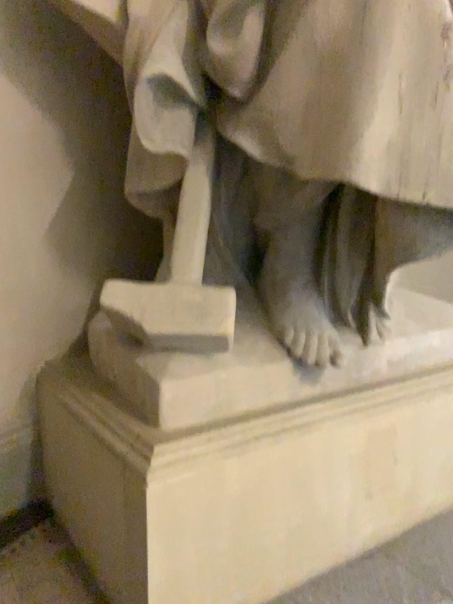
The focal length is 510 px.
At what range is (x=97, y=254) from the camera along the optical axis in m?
2.08

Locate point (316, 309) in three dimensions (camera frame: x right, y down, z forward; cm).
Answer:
(26, 3, 151)

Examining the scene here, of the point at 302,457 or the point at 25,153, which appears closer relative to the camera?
the point at 302,457

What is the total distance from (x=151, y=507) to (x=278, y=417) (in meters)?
0.41

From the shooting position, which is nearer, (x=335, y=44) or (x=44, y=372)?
(x=335, y=44)

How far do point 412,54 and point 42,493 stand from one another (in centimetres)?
183

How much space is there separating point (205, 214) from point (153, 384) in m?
0.50

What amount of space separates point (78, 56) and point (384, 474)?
1858mm

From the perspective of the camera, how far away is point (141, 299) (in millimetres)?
1276

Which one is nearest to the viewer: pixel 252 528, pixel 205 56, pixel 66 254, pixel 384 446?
pixel 252 528

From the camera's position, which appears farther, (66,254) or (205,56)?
(66,254)

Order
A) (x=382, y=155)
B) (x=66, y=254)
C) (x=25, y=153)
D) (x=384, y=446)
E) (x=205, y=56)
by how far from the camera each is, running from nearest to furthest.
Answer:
(x=382, y=155) → (x=205, y=56) → (x=384, y=446) → (x=25, y=153) → (x=66, y=254)

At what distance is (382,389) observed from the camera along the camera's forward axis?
5.28 feet

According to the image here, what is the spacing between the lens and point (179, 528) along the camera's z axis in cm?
119

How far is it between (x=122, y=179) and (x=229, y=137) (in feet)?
2.72

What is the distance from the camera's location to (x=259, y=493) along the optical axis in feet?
4.31

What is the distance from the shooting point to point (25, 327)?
1864 millimetres

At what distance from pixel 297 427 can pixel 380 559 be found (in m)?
0.56

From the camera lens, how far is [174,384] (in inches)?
49.1

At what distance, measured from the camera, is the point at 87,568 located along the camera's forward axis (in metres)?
1.51

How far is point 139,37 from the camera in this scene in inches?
58.3

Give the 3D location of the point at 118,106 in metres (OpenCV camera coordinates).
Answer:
(-0.46, -0.81, 2.13)

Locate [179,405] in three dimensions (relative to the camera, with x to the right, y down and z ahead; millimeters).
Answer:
(-119, 261, 1257)
